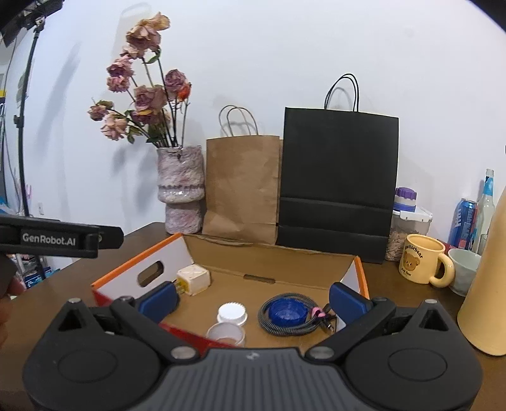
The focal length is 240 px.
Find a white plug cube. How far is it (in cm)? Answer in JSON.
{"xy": [193, 279], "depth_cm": 35.8}
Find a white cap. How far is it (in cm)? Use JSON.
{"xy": [231, 313], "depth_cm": 30.5}
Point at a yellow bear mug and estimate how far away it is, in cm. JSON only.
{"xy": [422, 264], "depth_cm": 37.5}
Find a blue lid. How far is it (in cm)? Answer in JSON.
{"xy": [287, 310], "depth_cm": 30.8}
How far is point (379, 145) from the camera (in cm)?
41.5
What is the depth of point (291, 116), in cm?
45.8
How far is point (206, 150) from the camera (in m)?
0.645
